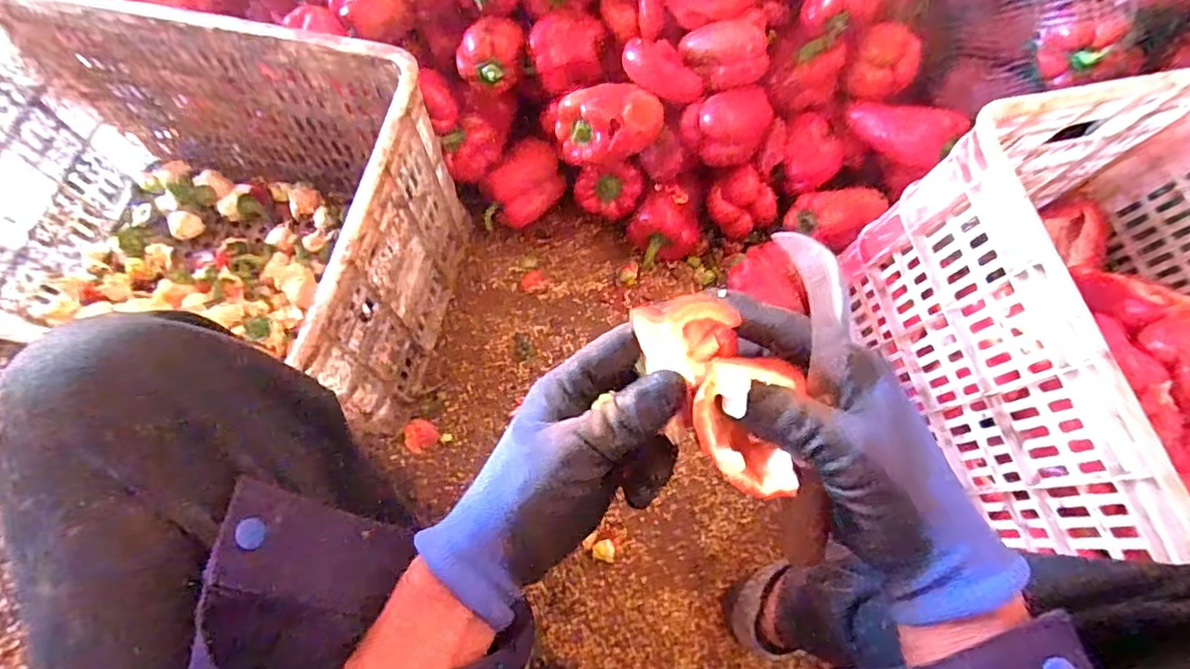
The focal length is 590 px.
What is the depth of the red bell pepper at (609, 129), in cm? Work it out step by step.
Opposite edges: (554, 124), (664, 124)
Actual size ≈ 13.1 cm
Size in the image = 664 − 554 = 110 px
Depth = focal length × actual size ÷ size in the image = 590 × 13.1 ÷ 110 = 70.3 cm
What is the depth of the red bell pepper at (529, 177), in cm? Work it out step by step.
Opposite edges: (524, 138), (523, 227)
Actual size ≈ 12.5 cm
Size in the image = √((524 − 523)² + (227 − 138)²) = 89 px
Depth = focal length × actual size ÷ size in the image = 590 × 12.5 ÷ 89 = 82.9 cm
